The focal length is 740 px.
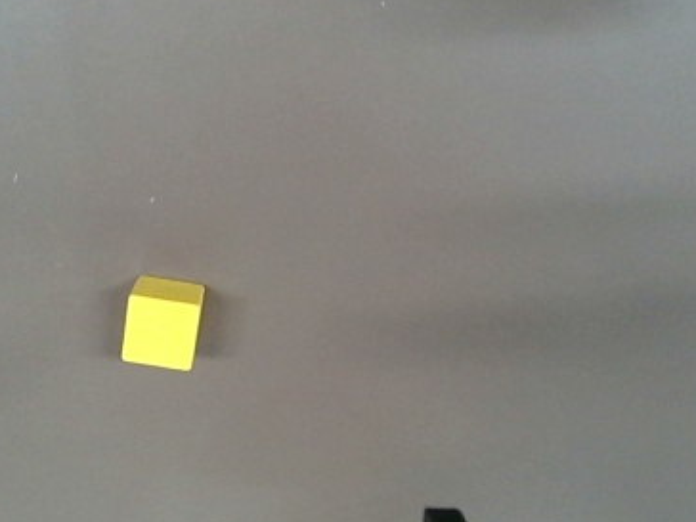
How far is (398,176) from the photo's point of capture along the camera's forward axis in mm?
537

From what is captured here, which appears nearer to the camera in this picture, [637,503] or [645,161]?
[645,161]

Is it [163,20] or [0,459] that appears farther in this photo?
[0,459]

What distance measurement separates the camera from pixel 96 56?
1.605 ft

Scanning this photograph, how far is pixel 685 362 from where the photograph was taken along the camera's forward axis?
0.60 meters

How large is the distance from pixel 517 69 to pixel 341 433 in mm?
301

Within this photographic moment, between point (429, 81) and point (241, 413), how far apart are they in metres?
0.28

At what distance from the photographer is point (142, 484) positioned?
0.58 meters

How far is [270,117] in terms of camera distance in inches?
20.28

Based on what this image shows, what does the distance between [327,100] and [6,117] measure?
8.86 inches

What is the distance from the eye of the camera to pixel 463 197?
0.55m

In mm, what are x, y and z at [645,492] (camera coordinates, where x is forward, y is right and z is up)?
(632, 240, -188)

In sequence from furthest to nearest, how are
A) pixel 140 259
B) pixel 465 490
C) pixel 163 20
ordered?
pixel 465 490 → pixel 140 259 → pixel 163 20

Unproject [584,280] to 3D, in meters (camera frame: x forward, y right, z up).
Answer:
(0.575, 0.174, -0.014)

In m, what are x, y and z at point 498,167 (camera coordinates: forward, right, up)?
(0.544, 0.105, 0.067)

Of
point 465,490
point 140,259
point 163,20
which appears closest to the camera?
point 163,20

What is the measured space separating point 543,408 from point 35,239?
0.41 metres

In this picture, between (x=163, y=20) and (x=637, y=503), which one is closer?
(x=163, y=20)

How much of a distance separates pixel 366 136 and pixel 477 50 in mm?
95

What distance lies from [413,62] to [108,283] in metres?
0.27

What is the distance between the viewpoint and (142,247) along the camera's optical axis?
20.82 inches

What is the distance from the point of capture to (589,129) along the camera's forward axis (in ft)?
1.79

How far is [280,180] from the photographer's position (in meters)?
0.53
